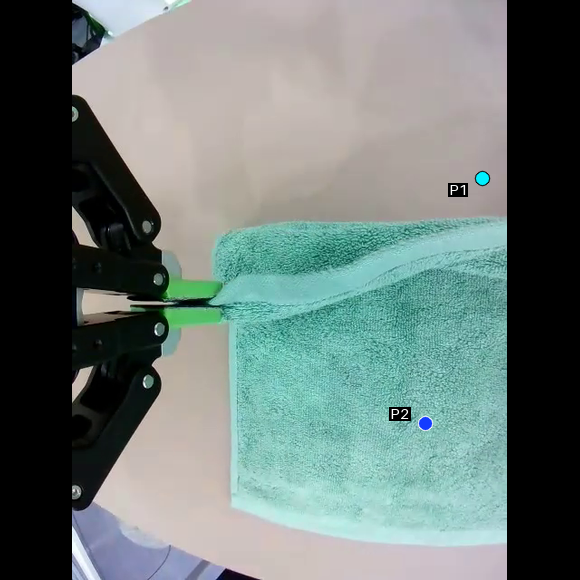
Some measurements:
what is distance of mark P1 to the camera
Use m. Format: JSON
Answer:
{"answer_m": 0.167}
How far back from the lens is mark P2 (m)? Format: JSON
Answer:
{"answer_m": 0.184}
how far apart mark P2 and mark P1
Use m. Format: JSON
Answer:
{"answer_m": 0.157}
